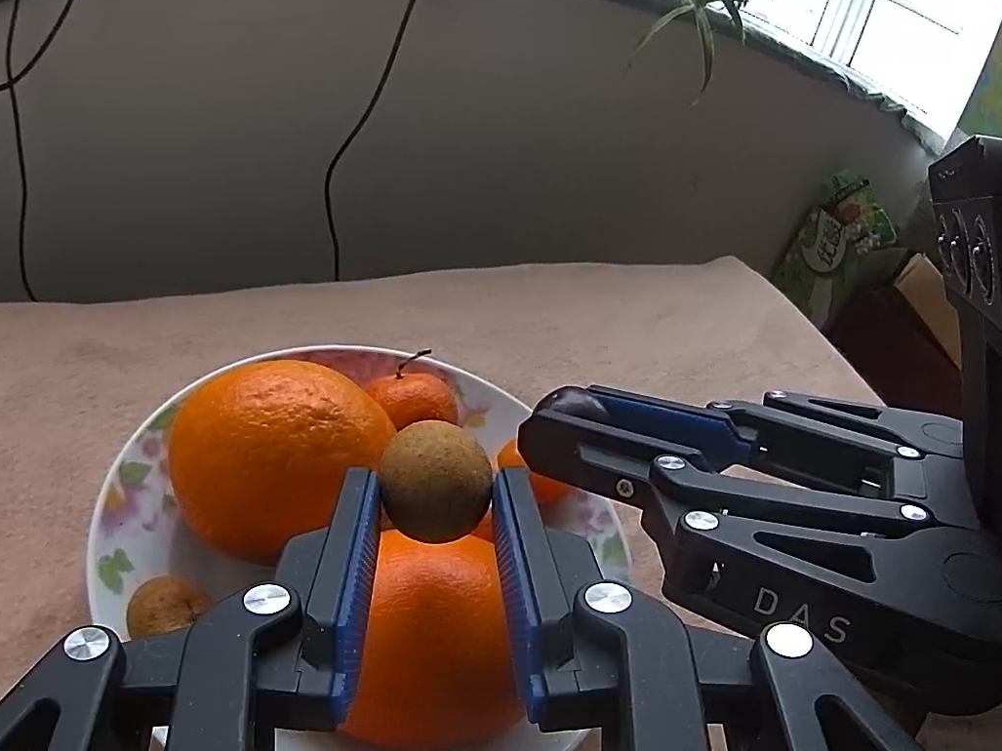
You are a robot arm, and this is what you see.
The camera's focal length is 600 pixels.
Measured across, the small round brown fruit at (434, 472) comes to 23 mm.
